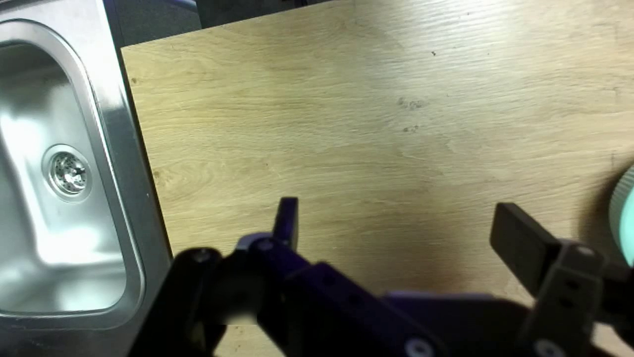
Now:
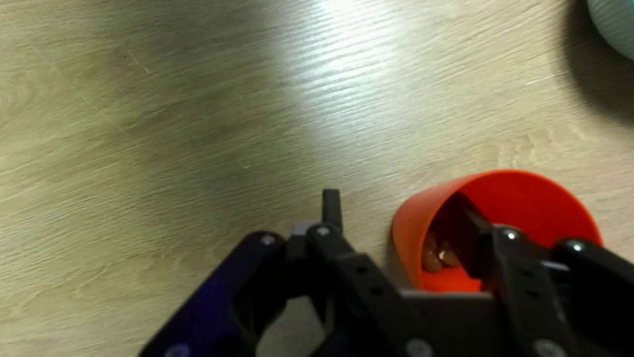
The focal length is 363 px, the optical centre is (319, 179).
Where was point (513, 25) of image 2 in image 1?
[552, 193]
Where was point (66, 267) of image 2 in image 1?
hidden
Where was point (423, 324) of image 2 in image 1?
on the gripper
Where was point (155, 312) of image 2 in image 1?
hidden
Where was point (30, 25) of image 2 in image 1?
[210, 132]
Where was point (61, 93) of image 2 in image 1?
[226, 179]
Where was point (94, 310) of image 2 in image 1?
hidden
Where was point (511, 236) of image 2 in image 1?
on the gripper
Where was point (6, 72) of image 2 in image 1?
[195, 160]
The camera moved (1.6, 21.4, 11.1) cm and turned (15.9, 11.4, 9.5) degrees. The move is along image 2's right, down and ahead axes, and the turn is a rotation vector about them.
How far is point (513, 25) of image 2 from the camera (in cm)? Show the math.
Match in image 1: (552, 193)
Lens distortion: small
With the camera's turn undone = (552, 193) rotated by (-15.9, -11.4, -9.5) degrees = (474, 259)
Shift in y = 259 - 25 = 234 px
Pixels from centre = 259 - 179 = 80 px
Depth = (focal length × move down - pixels from centre × move ahead) / shift = (363 × 21.4 - 80 × 11.1) / 234 = (7768.2 - 888) / 234 = 6880.2 / 234 = 29.4 cm
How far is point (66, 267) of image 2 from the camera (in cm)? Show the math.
Match in image 1: hidden, so can't triangulate
Depth ≈ 28.8 cm
